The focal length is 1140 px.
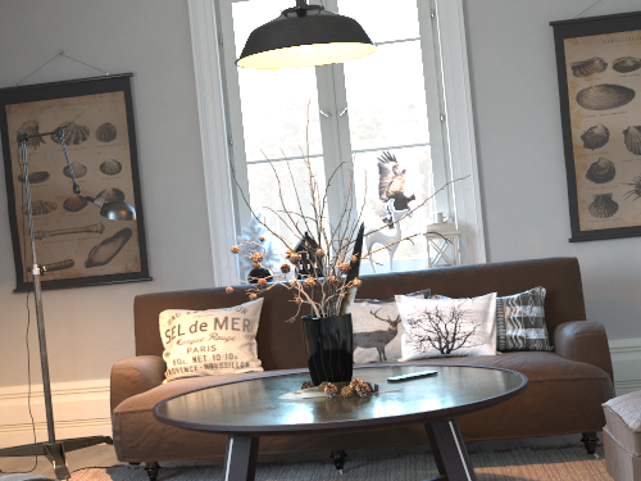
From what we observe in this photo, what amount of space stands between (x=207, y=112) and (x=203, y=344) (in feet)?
4.73

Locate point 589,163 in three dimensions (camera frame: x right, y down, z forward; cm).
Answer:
(136, -39, 596)

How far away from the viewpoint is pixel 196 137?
20.1ft

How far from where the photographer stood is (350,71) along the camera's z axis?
612 cm

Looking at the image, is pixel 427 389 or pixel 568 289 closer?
pixel 427 389

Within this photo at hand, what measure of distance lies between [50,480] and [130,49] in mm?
3915

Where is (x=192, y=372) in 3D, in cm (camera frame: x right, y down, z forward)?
(-60, 62, 527)

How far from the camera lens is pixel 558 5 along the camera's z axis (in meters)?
6.00

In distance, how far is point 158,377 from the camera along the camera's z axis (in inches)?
206

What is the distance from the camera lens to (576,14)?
5.99 metres

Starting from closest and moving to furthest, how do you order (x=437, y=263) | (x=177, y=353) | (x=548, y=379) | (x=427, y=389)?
(x=427, y=389)
(x=548, y=379)
(x=177, y=353)
(x=437, y=263)

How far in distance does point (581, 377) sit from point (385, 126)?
1.94m

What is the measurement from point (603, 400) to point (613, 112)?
1815 millimetres

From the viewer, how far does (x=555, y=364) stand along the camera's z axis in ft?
15.7

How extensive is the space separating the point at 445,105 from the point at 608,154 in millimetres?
856

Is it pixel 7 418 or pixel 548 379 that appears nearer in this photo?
pixel 548 379

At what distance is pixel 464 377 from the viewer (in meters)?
4.09

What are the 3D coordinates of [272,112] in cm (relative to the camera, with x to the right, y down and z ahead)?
(-26, -69, 615)

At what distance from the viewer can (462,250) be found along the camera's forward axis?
6.04m

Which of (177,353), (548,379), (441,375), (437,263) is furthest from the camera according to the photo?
(437,263)

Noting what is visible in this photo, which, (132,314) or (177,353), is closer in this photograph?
(177,353)

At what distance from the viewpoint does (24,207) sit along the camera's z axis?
6161 mm

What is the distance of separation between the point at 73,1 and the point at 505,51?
2337 millimetres
